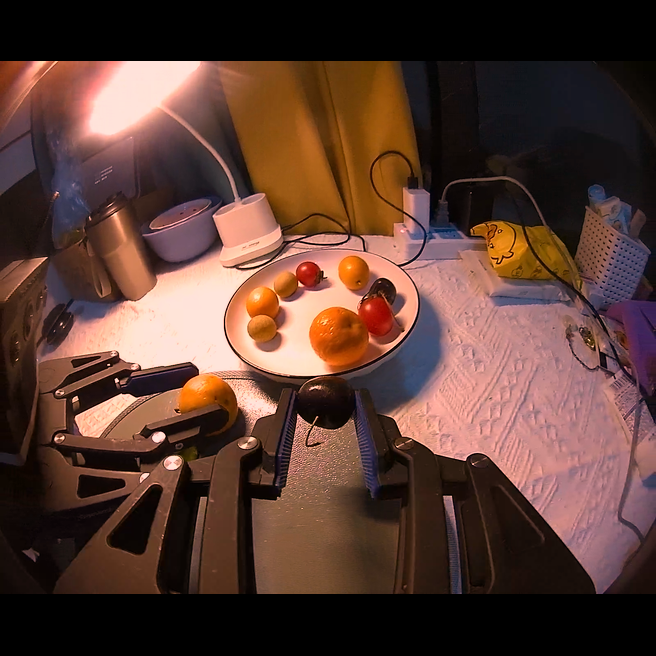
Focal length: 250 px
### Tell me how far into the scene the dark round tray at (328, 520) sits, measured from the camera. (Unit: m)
around 0.118m

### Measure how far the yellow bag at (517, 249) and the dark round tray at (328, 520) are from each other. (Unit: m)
around 0.296m

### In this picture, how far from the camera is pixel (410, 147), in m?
around 0.247m

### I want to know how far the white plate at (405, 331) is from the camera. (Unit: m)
around 0.192m

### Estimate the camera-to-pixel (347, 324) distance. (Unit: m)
around 0.178m

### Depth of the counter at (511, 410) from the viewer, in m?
around 0.147m

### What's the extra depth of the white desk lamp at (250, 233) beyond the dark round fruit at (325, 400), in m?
around 0.251m

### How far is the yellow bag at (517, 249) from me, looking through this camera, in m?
around 0.203m

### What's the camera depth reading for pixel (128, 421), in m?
around 0.174m

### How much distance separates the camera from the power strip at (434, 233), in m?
around 0.302m

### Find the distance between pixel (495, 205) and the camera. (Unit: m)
around 0.245m

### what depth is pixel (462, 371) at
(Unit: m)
around 0.182m

